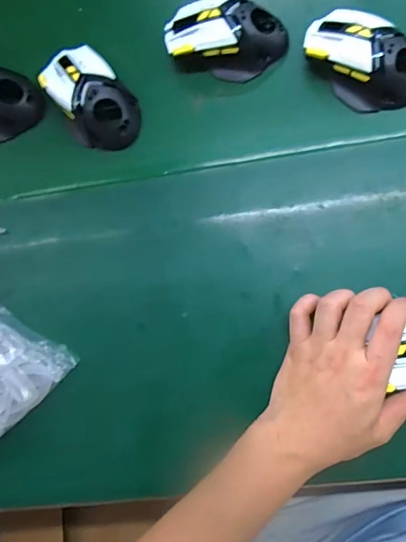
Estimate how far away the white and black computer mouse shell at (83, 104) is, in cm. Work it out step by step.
Opposite edges: (59, 51), (129, 146)
Physical size: about 11.8 cm
Apparent size = sqrt((129 - 59)^2 + (146 - 51)^2) = 118 px
Focal length: about 410 px
Distance from the camera = focal length * physical size / apparent size = 410 * 11.8 / 118 = 41.0 cm
